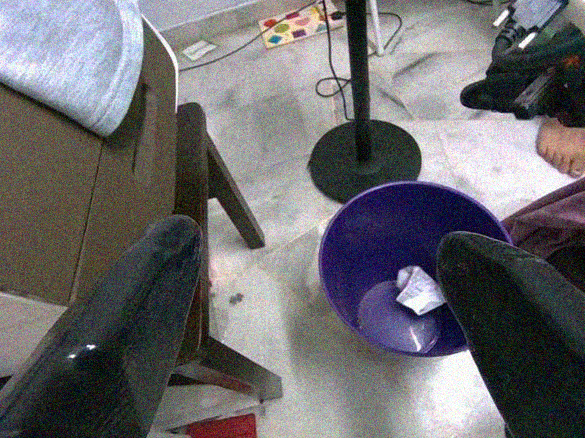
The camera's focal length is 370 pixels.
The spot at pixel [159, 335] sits 7.3 cm from the camera.
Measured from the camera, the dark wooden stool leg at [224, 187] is 71.6 cm away.
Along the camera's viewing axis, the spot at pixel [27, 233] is 20.5 cm out.
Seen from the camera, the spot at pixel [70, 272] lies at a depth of 21.9 cm.
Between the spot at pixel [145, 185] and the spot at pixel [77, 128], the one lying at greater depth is the spot at pixel [145, 185].
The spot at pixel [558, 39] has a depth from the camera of 19.7 cm.
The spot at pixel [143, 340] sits 6.5 cm from the camera.
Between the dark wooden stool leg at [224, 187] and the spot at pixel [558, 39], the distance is 58.7 cm.
